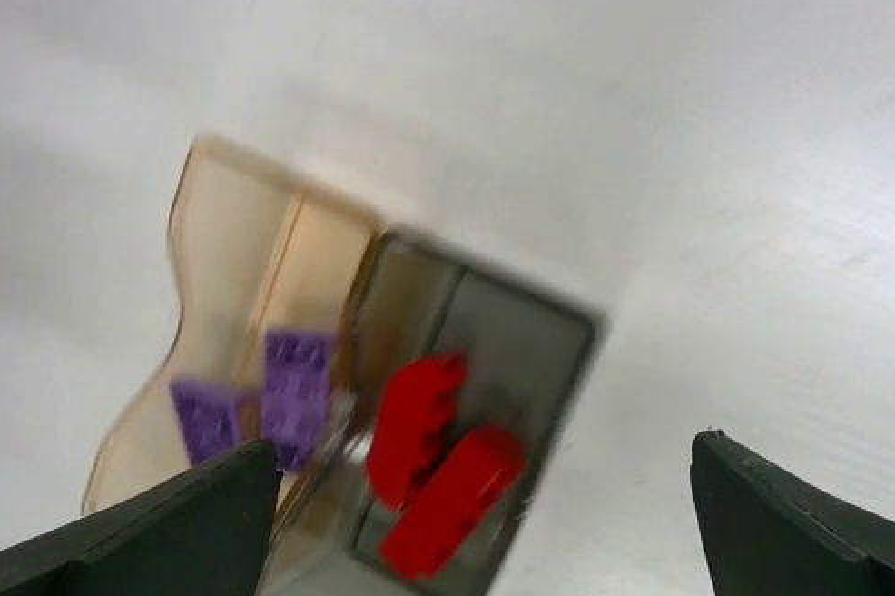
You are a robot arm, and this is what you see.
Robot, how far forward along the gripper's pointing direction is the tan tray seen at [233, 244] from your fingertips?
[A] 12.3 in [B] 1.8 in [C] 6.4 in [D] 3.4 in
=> [C]
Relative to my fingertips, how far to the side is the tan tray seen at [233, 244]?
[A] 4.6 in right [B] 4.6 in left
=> [B]
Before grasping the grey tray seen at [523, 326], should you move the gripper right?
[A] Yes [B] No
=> [A]
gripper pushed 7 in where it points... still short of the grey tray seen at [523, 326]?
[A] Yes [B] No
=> [B]
